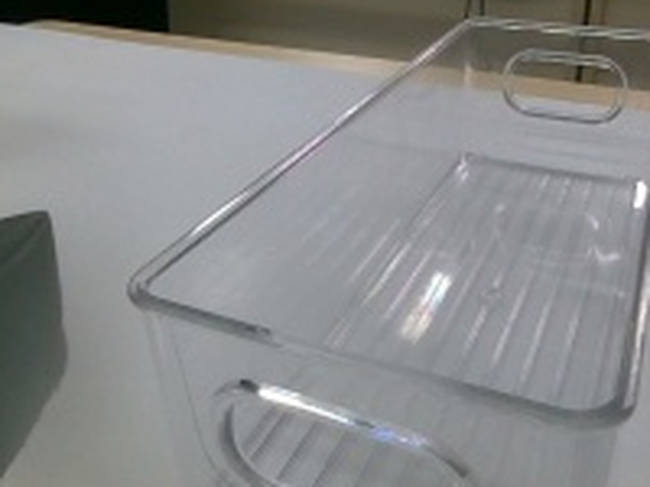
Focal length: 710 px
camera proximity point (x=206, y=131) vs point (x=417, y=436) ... point (x=417, y=436)
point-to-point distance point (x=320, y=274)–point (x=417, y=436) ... 109 millimeters
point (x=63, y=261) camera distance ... 299 millimeters
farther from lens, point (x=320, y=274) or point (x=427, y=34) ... point (x=427, y=34)
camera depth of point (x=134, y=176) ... 364 millimeters
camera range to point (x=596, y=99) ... 480 millimeters
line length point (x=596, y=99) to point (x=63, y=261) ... 365 millimeters
